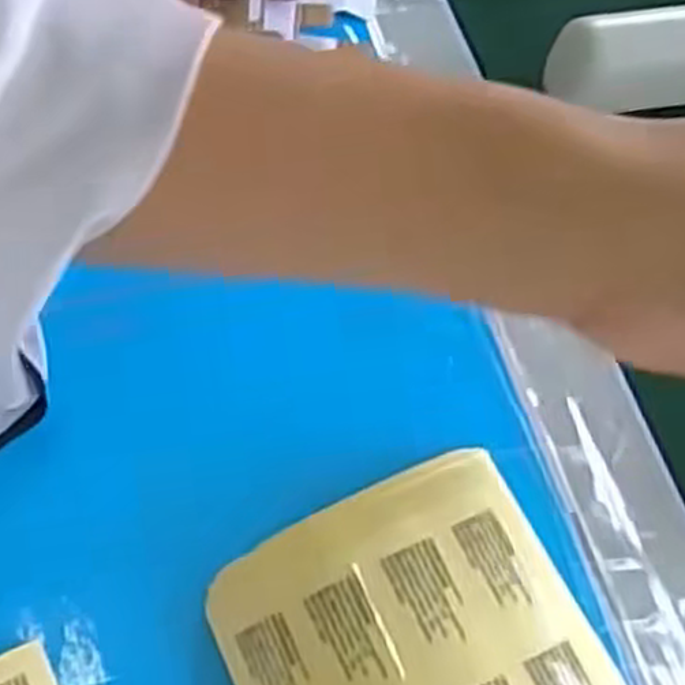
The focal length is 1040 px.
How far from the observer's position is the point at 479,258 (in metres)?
0.242

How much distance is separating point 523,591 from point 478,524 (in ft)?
0.067

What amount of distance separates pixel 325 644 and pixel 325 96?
0.478 feet

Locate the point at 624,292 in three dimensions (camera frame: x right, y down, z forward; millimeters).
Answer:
(59, -12, 232)

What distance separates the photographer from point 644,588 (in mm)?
345

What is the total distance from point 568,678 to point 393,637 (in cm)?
4.7

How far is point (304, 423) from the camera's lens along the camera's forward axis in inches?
13.64

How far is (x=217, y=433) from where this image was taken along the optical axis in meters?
0.344

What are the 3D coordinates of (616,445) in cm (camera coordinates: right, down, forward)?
(8.8, 3.2, 36.5)

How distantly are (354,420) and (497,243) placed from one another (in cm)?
12.4

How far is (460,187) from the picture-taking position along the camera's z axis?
231mm

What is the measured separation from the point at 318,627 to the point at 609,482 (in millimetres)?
118

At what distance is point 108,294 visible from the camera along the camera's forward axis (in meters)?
0.335

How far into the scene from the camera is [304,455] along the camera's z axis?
0.346 metres

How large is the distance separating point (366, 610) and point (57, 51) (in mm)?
166

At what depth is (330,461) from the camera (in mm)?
346

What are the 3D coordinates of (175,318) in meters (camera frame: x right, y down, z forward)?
(-0.056, -0.008, 0.341)

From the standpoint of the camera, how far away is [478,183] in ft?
0.753
